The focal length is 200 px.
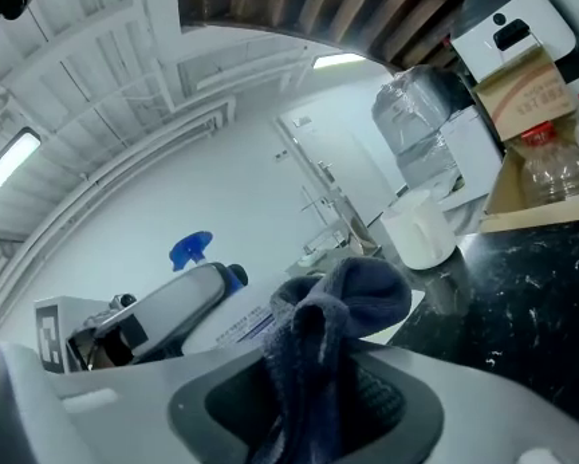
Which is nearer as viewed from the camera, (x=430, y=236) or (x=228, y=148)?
(x=430, y=236)

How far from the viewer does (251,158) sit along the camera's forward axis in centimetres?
247.3

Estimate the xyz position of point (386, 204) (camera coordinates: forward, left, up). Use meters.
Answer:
(2.806, -1.452, 0.421)

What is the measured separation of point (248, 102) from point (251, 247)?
79.14 inches

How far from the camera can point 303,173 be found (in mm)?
2597

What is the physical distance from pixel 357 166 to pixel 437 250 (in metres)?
2.853

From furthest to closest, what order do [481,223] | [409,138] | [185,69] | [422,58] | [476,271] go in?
[185,69] > [422,58] > [409,138] > [481,223] > [476,271]

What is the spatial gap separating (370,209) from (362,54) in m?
1.929

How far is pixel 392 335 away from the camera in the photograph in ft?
0.632

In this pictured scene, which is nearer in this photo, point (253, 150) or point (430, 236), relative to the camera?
point (430, 236)

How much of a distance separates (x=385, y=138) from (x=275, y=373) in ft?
5.015

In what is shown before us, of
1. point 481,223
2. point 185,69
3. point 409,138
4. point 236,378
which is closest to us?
point 236,378

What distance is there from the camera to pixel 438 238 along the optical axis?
0.216 meters

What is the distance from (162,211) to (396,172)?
3.335 meters

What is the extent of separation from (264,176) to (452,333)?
251.1 centimetres

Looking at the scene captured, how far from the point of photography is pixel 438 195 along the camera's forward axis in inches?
30.01

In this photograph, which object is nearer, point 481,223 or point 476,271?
point 476,271

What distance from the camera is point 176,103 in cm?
172.5

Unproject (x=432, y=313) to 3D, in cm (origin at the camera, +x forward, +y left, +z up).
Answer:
(17.8, -15.2, -8.9)

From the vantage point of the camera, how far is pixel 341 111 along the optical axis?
9.470 feet

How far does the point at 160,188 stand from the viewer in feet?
7.136

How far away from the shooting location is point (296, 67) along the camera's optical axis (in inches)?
89.57

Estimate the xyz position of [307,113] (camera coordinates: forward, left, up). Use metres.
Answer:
(2.744, -0.237, 1.758)
